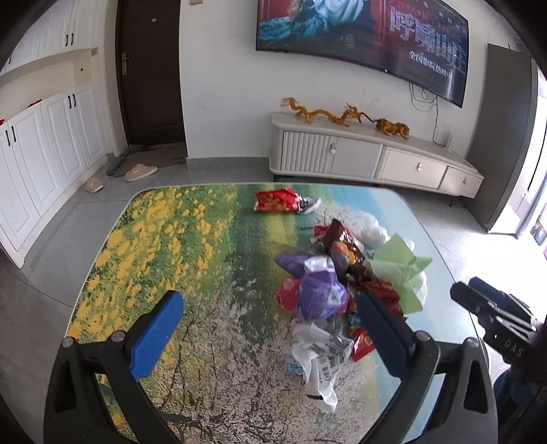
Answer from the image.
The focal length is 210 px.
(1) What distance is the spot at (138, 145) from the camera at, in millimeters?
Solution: 1819 mm
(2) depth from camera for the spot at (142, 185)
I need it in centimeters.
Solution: 127.2 cm
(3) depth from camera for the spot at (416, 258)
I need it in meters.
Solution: 0.191 m
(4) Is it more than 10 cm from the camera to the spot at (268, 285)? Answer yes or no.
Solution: Yes
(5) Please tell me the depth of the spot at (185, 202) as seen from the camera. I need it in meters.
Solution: 0.356 m
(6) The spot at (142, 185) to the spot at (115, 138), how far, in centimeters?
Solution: 95.5 cm
